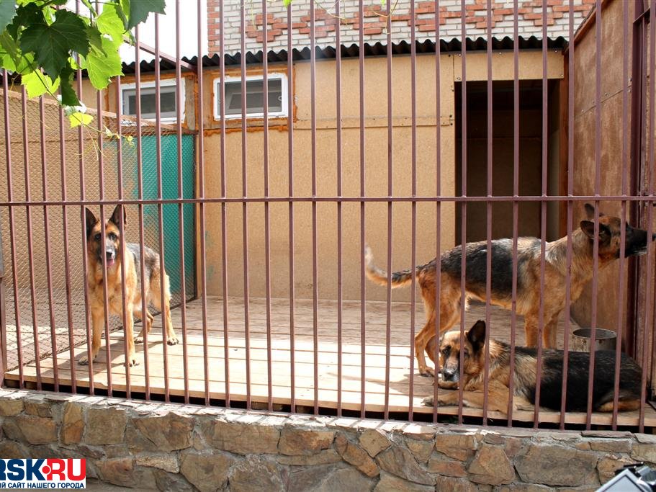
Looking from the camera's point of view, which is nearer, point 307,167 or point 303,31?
point 307,167

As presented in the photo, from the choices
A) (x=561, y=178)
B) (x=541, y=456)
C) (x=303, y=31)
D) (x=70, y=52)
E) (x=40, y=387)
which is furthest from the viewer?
(x=303, y=31)

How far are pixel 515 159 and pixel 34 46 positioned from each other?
271 cm

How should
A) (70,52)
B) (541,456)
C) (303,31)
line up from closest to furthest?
(70,52) < (541,456) < (303,31)

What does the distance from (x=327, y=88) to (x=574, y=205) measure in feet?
12.0

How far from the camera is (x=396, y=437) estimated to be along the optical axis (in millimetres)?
3900

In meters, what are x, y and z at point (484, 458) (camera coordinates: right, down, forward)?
(1.03, 1.40, 3.80)

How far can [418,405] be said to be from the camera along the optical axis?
13.7 feet

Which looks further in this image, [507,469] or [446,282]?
[446,282]

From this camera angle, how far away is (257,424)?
413 cm

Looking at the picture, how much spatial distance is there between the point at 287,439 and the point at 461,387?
50.2 inches

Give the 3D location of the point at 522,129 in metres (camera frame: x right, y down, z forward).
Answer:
(3.65, -2.19, 10.82)

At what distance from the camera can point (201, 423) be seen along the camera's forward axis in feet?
14.0

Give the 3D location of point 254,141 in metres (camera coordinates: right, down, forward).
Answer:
(-1.07, -1.52, 8.42)

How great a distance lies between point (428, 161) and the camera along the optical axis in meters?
8.03

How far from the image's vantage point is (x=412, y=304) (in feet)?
12.4

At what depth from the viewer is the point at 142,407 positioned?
4408 mm

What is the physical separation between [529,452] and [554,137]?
666cm

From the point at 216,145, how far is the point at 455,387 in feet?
18.0

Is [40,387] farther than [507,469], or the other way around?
[40,387]

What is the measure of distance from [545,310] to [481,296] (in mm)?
545

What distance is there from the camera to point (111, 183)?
27.9 ft

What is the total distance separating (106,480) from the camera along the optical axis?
4505mm
